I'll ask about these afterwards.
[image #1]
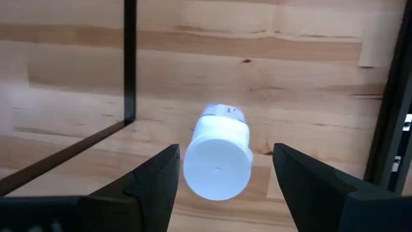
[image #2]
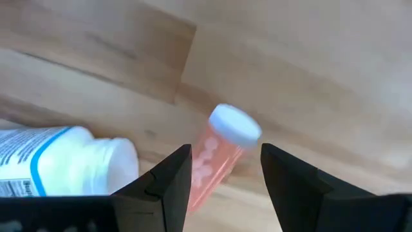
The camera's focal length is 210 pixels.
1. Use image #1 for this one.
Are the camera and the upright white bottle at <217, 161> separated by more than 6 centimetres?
yes
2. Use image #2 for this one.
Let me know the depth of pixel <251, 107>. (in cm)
12.2 centimetres
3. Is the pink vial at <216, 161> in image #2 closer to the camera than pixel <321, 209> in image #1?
no
